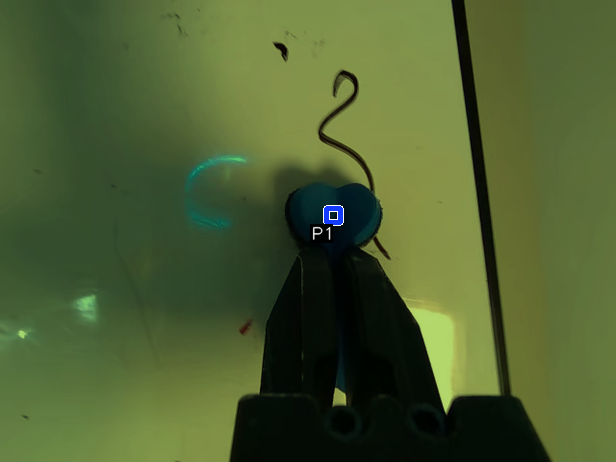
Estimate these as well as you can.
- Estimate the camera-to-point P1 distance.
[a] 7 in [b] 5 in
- b
